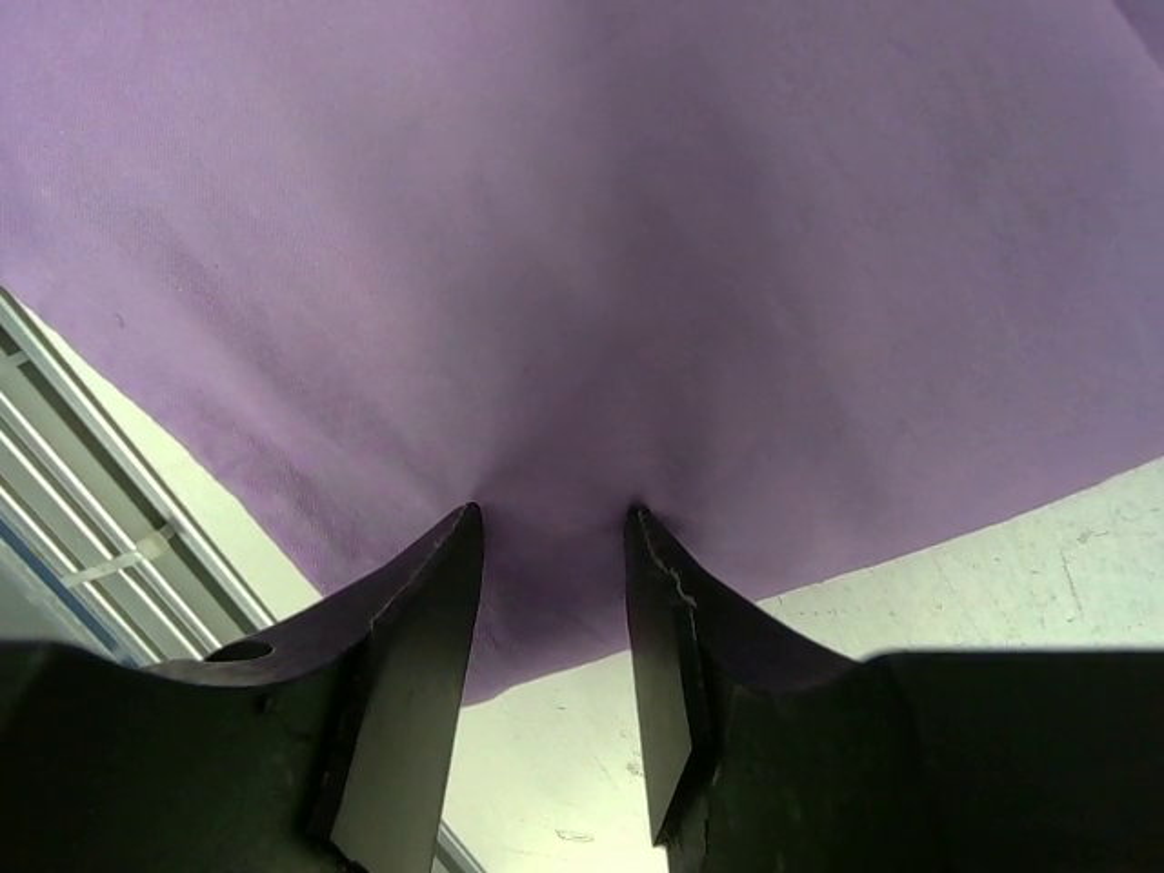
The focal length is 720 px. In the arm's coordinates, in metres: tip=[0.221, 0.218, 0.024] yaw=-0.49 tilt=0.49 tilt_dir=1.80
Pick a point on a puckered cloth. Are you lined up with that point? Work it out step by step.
Puckered cloth: at (555, 519)
Spot straight below the gripper: (563, 509)
Offset right in the image ≈ -0.003 m
Offset up in the image ≈ -0.004 m
Image right, in the arm's axes = (cos(yaw), sin(yaw)) = (cos(-0.49), sin(-0.49)) = (0.882, -0.471)
Image up, in the arm's axes = (-sin(yaw), cos(yaw)) = (0.471, 0.882)
Move = offset right × image right + offset up × image up = -0.003 × (0.882, -0.471) + (-0.004) × (0.471, 0.882) = (-0.005, -0.002) m
Target = tip + move = (0.221, 0.218) + (-0.005, -0.002) = (0.216, 0.216) m
Length of the move = √((-0.005)² + (-0.002)²) = 0.005 m
Lined up (within 0.02 m)? 0.005 < 0.02, so yes
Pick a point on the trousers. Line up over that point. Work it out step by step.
Trousers: at (601, 219)
Spot straight below the gripper: (563, 509)
Offset right in the image ≈ 0.008 m
Offset up in the image ≈ 0.062 m
Image right, in the arm's axes = (cos(yaw), sin(yaw)) = (cos(-0.49), sin(-0.49)) = (0.882, -0.471)
Image up, in the arm's axes = (-sin(yaw), cos(yaw)) = (0.471, 0.882)
Move = offset right × image right + offset up × image up = 0.008 × (0.882, -0.471) + 0.062 × (0.471, 0.882) = (0.036, 0.051) m
Target = tip + move = (0.221, 0.218) + (0.036, 0.051) = (0.257, 0.269) m
Length of the move = √(0.036² + 0.051²) = 0.062 m
Lined up before moving (within 0.02 m)? 0.062 ≥ 0.02, so no
